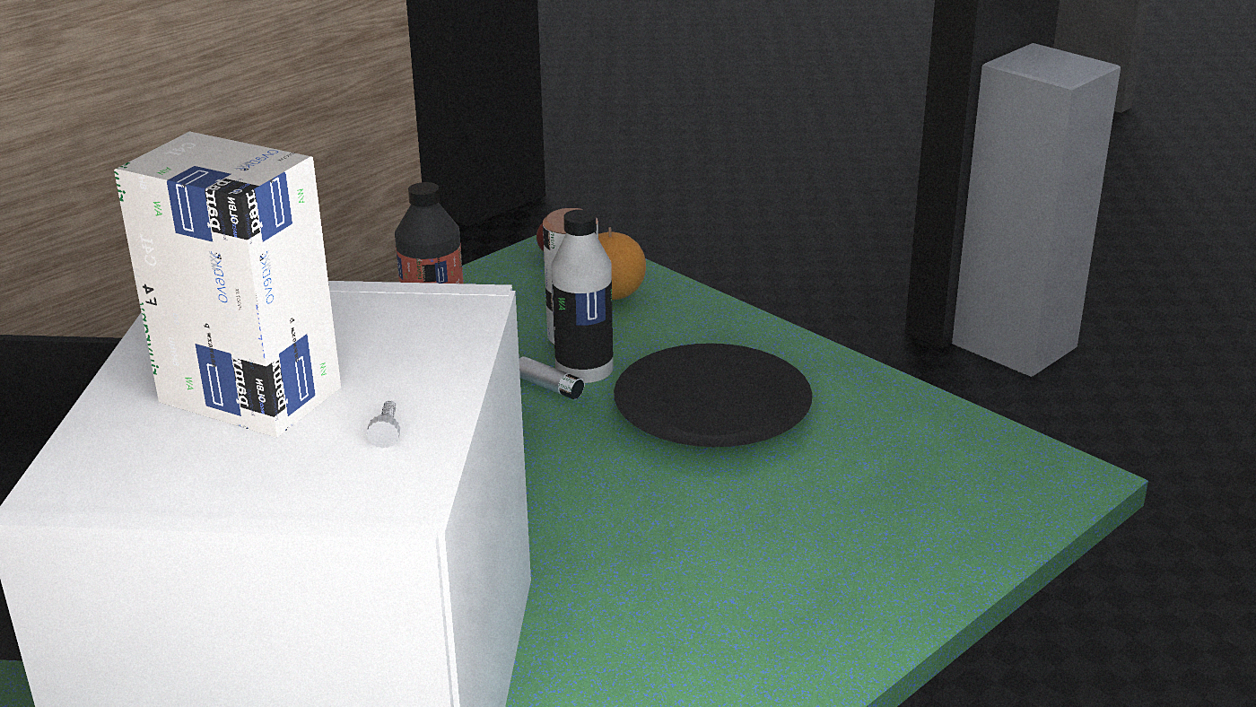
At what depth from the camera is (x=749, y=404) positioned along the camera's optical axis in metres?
1.423

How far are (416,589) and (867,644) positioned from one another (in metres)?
0.423

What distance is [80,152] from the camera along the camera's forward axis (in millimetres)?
1635

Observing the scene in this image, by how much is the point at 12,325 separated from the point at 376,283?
2.427ft

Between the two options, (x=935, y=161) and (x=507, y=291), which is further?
(x=935, y=161)

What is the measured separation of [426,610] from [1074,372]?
230.9 cm

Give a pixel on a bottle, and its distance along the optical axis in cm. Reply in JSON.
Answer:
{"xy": [582, 301], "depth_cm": 142.2}

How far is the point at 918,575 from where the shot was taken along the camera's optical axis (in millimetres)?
1207

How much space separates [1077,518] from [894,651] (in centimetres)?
24.0

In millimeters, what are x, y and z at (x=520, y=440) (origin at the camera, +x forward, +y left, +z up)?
(1127, 79, -64)

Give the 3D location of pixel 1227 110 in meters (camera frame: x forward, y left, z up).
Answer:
(4.122, -1.613, 0.653)

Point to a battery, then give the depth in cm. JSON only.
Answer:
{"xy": [551, 378], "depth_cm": 144.1}

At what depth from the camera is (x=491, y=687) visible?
1016 mm

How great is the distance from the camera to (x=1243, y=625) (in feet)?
7.551

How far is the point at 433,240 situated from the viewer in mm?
1493

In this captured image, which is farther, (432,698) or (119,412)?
(119,412)

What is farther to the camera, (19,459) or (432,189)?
(432,189)

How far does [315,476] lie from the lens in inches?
34.73

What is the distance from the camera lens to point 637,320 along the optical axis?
1573 mm
